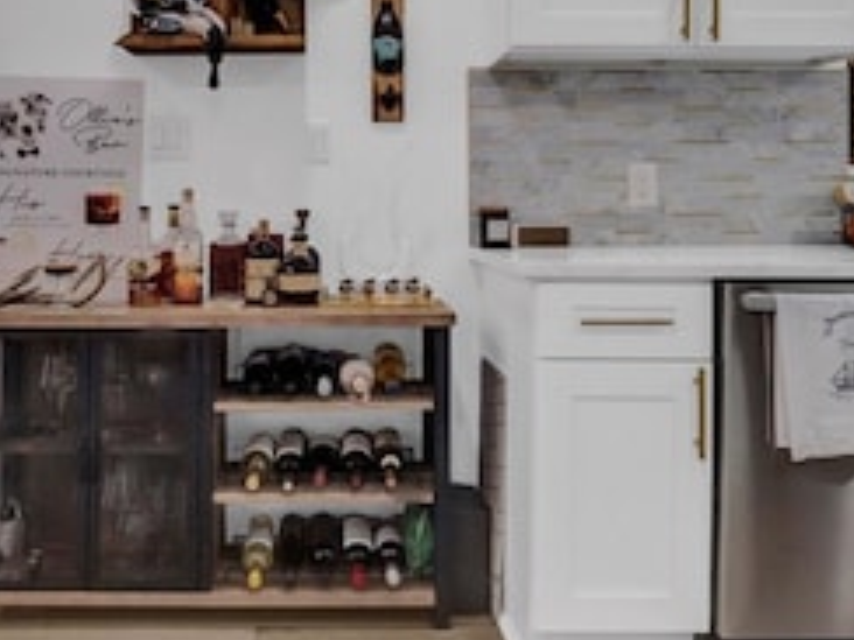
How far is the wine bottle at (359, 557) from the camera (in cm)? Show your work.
Endpoints: (355, 515), (358, 589)
Actual size ≈ 17.6 cm
Size in the image = sqrt((358 - 355)^2 + (589 - 515)^2) = 74 px
Focal length ≈ 1240 px
Distance = focal length * actual size / size in the image = 1240 * 17.6 / 74 = 294.9 cm
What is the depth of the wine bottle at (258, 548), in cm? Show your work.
Endpoints: (260, 515), (256, 591)
Actual size ≈ 17.6 cm
Size in the image = sqrt((260 - 256)^2 + (591 - 515)^2) = 76 px
Distance = focal length * actual size / size in the image = 1240 * 17.6 / 76 = 287.2 cm
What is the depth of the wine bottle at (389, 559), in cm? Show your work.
Endpoints: (384, 521), (398, 588)
Actual size ≈ 16.1 cm
Size in the image = sqrt((398 - 384)^2 + (588 - 521)^2) = 68 px
Distance = focal length * actual size / size in the image = 1240 * 16.1 / 68 = 293.6 cm
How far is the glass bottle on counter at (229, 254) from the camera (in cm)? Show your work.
Endpoints: (228, 209), (228, 299)
Actual size ≈ 22.3 cm
Size in the image = 299 - 209 = 90 px
Distance = focal length * actual size / size in the image = 1240 * 22.3 / 90 = 307.2 cm
